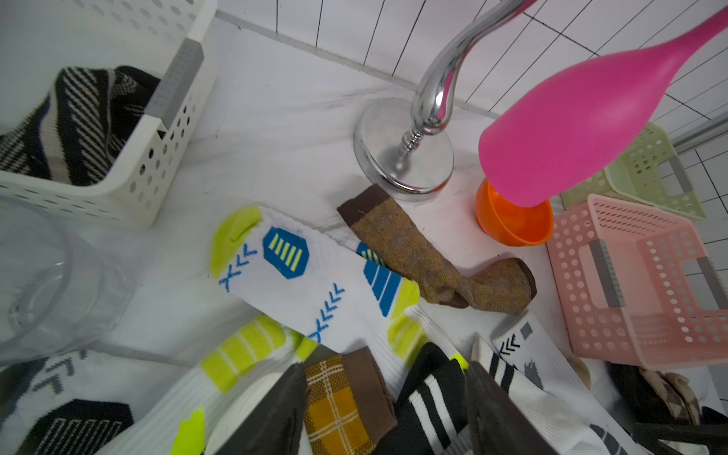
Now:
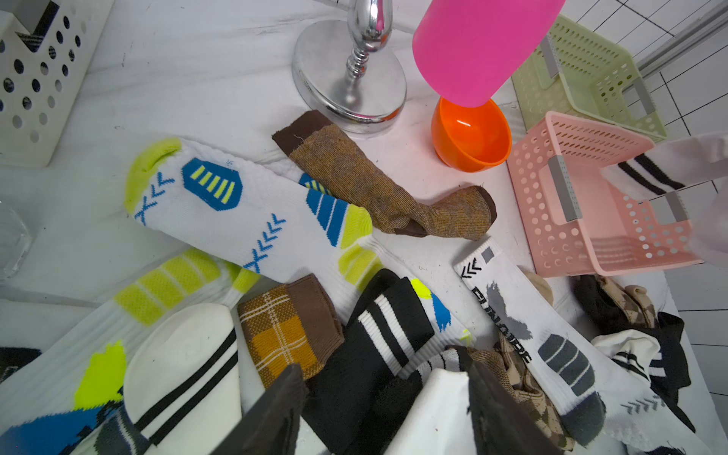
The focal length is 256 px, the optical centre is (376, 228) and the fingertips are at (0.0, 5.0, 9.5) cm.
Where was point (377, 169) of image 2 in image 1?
[428, 243]
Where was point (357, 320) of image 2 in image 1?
[408, 400]
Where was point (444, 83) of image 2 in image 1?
[507, 184]
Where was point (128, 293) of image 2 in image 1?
[212, 360]
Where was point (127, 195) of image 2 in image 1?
[212, 259]
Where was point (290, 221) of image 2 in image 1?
[349, 291]
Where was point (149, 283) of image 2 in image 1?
[229, 350]
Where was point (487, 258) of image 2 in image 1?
[525, 334]
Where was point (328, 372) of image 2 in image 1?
[379, 453]
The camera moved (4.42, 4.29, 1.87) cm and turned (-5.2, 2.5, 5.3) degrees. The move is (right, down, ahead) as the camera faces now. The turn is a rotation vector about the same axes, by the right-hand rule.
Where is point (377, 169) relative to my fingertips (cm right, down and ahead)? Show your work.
Same point in image 1: (428, 243)
Lens distortion: small, but non-square pixels can throw off triangulation
Depth ~ 26.8 cm
Right of the camera ~ 0.1 cm
Down from the camera ~ -5.7 cm
Offset = (right, down, depth) - fingertips = (0.1, -5.7, 26.8) - (0.0, 5.0, 9.5) = (0.1, -10.7, 17.3) cm
Between the fingers? no
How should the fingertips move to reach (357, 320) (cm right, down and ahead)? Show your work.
Same point in image 1: (408, 400)
Lens distortion: small
With the camera's turn undone = (408, 400) rotated by (5.2, -2.5, -5.3) degrees = (409, 364)
Shift in x = 409 - 357 = 52 px
Pixels from centre = 409 - 376 = 33 px
Depth = (focal length * move right - pixels from centre * move ahead) / shift = (256 * 4.42 - 33 * 1.87) / 52 = (1131.52 - 61.71) / 52 = 1069.81 / 52 = 20.6 cm
Right of the camera ~ -1.5 cm
Down from the camera ~ 6.9 cm
Offset = (right, down, depth) - fingertips = (-1.5, 6.9, 20.6) - (0.0, 5.0, 9.5) = (-1.5, 1.9, 11.1) cm
Between the fingers? no
